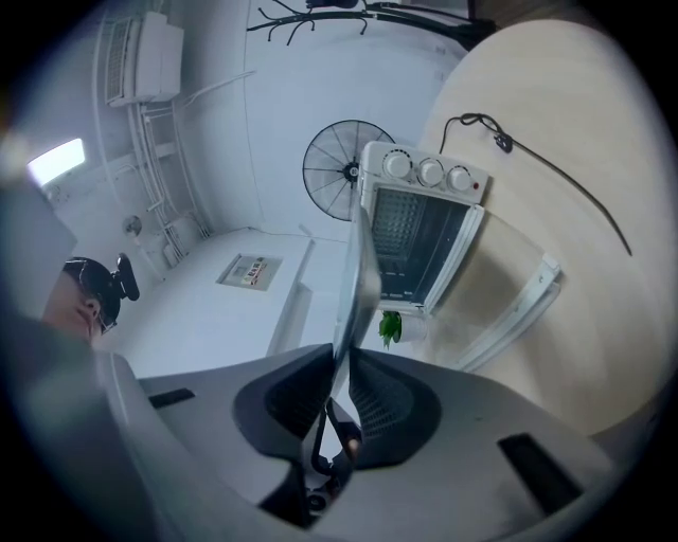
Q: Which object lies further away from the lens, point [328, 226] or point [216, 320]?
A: point [328, 226]
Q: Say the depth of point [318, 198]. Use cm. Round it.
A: 128cm
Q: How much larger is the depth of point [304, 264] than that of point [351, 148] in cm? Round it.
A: 62cm
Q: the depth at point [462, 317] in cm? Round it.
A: 32cm
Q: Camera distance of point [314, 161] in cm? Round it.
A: 109cm
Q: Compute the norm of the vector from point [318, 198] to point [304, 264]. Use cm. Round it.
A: 69cm
